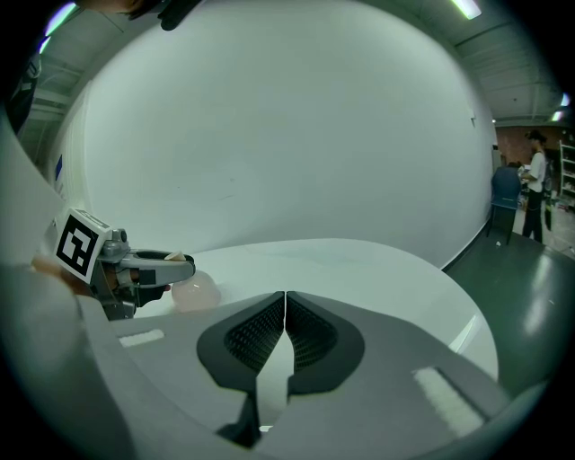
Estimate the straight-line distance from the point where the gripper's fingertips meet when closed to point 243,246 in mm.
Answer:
320

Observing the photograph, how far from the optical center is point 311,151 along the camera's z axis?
0.407 meters

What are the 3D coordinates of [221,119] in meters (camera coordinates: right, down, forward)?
(-0.216, -0.356, 0.349)

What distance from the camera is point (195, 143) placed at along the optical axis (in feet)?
1.173

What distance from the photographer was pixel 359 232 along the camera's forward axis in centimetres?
49.8

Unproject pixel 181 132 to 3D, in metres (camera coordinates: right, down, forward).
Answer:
(-0.367, -0.332, 0.339)

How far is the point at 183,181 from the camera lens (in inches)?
15.08

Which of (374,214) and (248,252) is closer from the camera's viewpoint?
(248,252)

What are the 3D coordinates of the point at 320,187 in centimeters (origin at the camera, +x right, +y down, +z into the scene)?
(10.9, -13.9, 44.0)

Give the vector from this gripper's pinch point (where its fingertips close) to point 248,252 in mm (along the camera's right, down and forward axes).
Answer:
(-104, 16, 268)

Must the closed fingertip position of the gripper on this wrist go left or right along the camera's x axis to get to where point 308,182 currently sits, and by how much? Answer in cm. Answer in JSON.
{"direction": "right", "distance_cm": 7.6}

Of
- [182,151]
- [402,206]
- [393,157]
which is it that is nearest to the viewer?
[182,151]

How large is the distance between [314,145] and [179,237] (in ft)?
1.903

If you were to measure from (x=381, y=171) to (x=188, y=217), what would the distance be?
2.414 ft

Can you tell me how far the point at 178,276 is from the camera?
14.8 cm

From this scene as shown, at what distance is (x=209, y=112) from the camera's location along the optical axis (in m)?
0.336

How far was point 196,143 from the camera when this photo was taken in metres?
0.358

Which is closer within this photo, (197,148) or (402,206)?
(197,148)

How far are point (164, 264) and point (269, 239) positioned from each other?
1.120 ft

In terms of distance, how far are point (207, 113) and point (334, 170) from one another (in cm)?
47.5

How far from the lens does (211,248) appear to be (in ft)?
1.479

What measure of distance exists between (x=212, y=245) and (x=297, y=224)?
1.026 feet

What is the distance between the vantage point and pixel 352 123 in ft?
1.281

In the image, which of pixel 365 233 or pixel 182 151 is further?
pixel 365 233

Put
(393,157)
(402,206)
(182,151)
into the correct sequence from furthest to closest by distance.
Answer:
(402,206) → (393,157) → (182,151)

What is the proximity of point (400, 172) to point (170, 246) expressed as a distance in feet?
3.210
